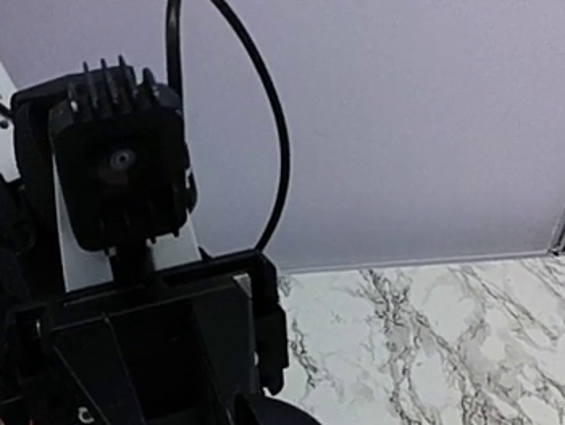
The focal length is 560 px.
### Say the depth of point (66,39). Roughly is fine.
550 mm.

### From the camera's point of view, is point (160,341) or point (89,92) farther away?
Point (160,341).

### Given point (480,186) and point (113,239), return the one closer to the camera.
Point (113,239).

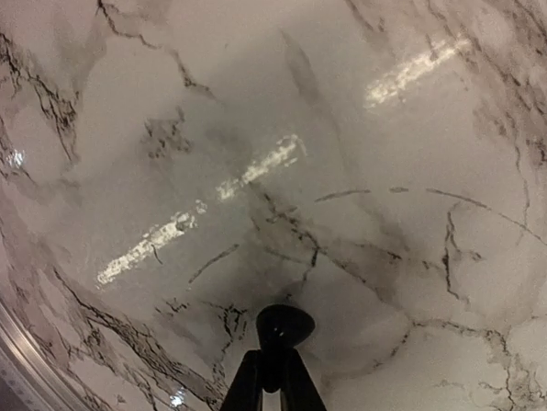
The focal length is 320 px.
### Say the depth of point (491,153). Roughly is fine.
70 mm.

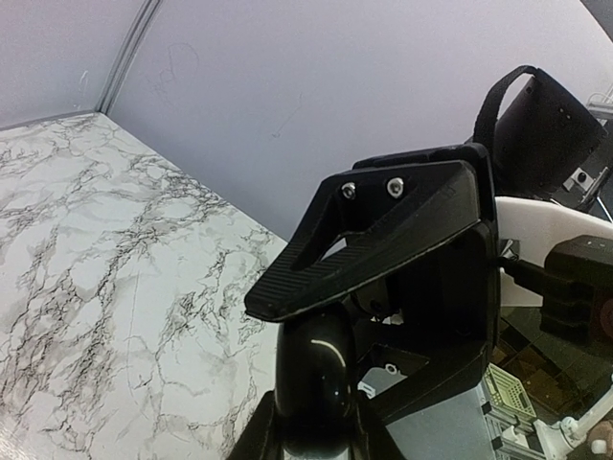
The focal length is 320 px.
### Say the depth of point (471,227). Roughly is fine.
101 mm.

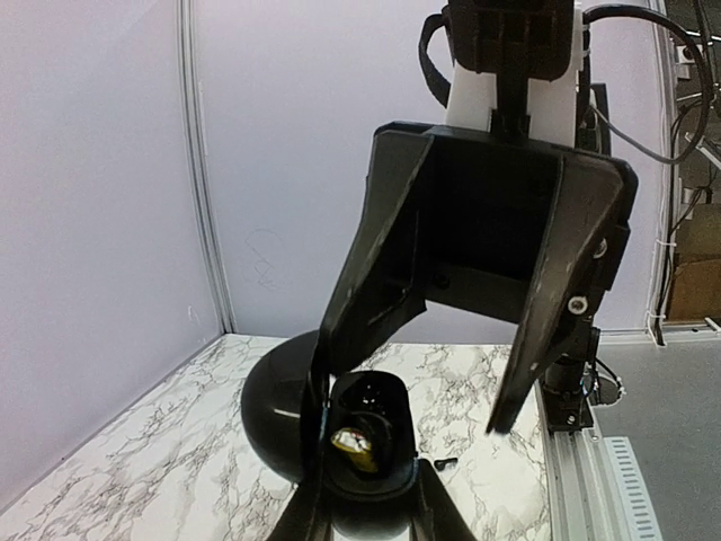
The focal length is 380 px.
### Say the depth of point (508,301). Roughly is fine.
135 mm.

